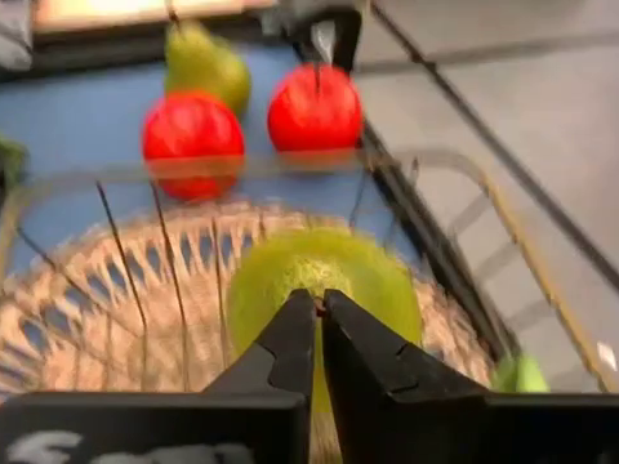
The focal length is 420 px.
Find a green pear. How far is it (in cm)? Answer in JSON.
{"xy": [208, 68], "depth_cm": 34.1}
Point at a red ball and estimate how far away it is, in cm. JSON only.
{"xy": [316, 114], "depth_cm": 32.5}
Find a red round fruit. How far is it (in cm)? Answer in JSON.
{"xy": [192, 128], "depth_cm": 29.6}
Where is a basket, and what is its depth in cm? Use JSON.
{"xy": [98, 321], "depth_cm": 27.6}
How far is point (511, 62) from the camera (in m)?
2.006
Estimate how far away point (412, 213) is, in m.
0.341
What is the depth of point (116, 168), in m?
0.356
